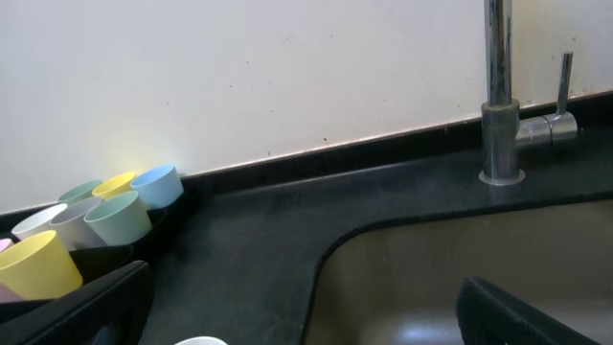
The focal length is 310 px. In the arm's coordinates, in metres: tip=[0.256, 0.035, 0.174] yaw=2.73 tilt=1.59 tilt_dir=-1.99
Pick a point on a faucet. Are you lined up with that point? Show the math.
Faucet: at (511, 134)
Spot straight below the gripper: below the image
Error right in the image: about 0.206 m
Error up in the image: about 0.271 m
Image right, in the arm's axes = (cos(yaw), sin(yaw)) = (cos(2.73), sin(2.73)) = (-0.916, 0.400)
Image up, in the arm's axes = (-sin(yaw), cos(yaw)) = (-0.400, -0.916)
Move = error right * image right + error up * image up = 0.206 * (-0.916, 0.400) + 0.271 * (-0.400, -0.916) = (-0.297, -0.166) m
Goal = tip + move = (0.256, 0.035) + (-0.297, -0.166) = (-0.041, -0.131) m
Length of the move = sqrt((-0.297)^2 + (-0.166)^2) = 0.340 m
Lined up (within 0.02 m)? 0.340 >= 0.02, so no
